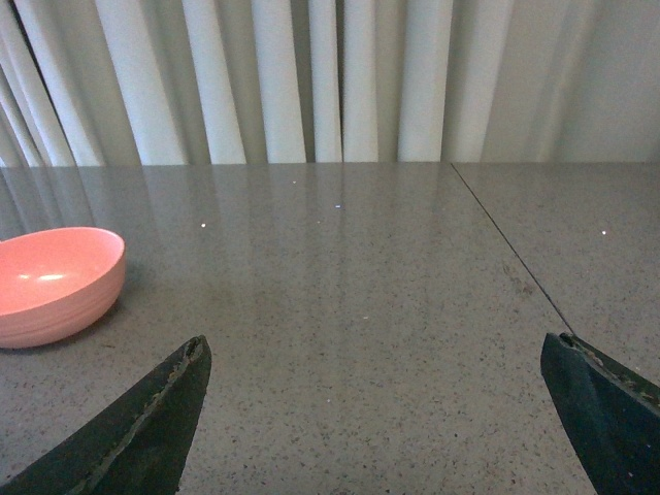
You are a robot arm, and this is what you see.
Is the spot at (246, 274) less than 0.17 m away from where the picture was taken?
(A) No
(B) Yes
Answer: (A)
How far does the camera sit from the spot at (44, 299)?
(A) 0.37 m
(B) 1.38 m
(C) 0.72 m
(D) 0.19 m
Answer: (A)
depth from camera for the spot at (204, 347)
(A) 0.10 m
(B) 0.43 m
(C) 0.21 m
(D) 0.05 m
Answer: (A)
Please tell me the depth of the spot at (406, 149) as seen from the camera.
(A) 0.25 m
(B) 0.42 m
(C) 0.73 m
(D) 0.15 m
Answer: (C)
How much distance lies between the spot at (44, 299) and the spot at (204, 347), point to point?
(A) 0.78 m
(B) 0.36 m
Answer: (B)
Please give distance of the spot at (246, 274) from the spot at (278, 317).
(A) 0.08 m
(B) 0.13 m
(C) 0.21 m
Answer: (A)
